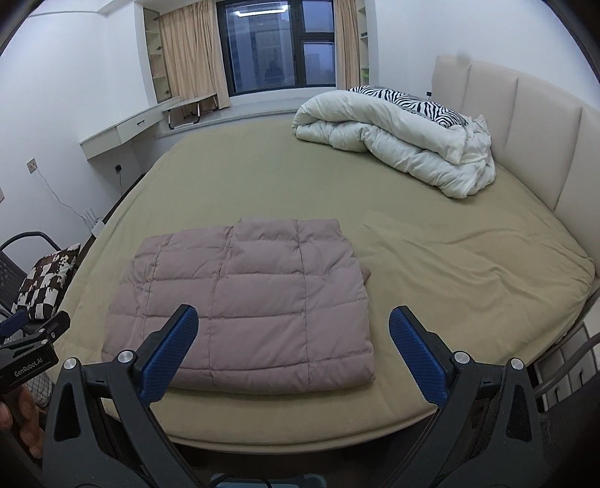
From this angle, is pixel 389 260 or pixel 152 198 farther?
pixel 152 198

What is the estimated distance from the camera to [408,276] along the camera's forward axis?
23.66 inches

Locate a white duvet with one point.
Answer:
(397, 139)

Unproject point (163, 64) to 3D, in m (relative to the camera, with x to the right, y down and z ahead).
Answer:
(-1.781, -2.417, 2.108)

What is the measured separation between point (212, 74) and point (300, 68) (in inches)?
49.02

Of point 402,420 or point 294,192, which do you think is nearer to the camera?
point 402,420

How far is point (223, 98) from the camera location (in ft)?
8.792

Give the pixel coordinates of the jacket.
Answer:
(244, 300)

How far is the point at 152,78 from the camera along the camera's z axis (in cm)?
186.9

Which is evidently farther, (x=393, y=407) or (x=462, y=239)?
(x=462, y=239)

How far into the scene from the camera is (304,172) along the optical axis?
115.4 cm

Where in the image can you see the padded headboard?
(525, 124)

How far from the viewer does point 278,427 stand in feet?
1.200

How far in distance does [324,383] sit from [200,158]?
58.61 inches

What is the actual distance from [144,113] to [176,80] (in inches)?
35.33

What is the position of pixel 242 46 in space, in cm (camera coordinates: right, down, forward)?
(-71.7, -272.9, 234.5)

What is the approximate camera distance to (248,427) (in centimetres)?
36.4

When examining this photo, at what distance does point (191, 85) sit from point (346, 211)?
3052mm

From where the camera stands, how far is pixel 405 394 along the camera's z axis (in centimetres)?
39.1

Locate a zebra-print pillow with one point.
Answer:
(408, 98)

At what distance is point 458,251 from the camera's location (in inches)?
26.35
